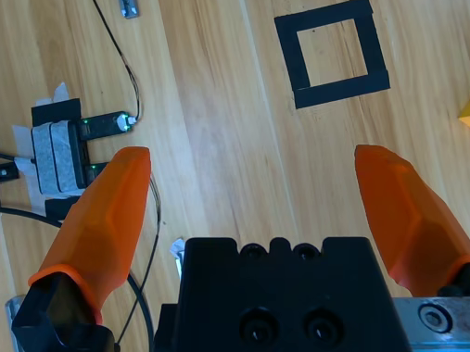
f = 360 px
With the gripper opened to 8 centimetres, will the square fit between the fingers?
no
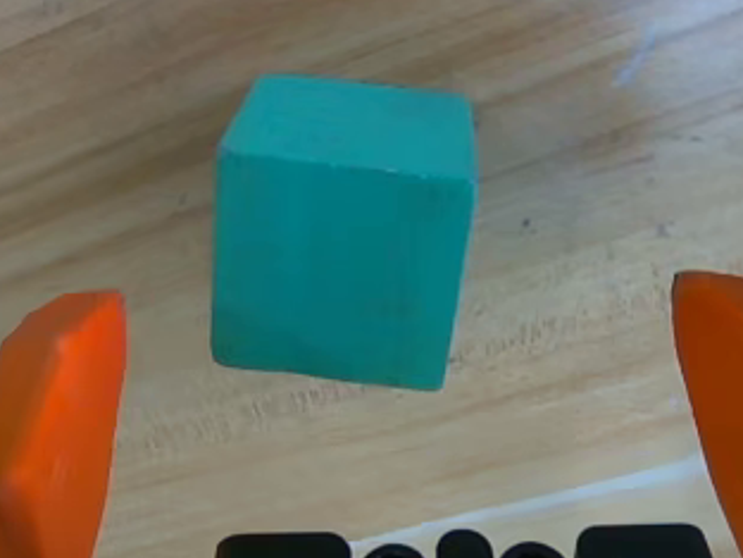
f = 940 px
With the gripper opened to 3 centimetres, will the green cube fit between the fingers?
no
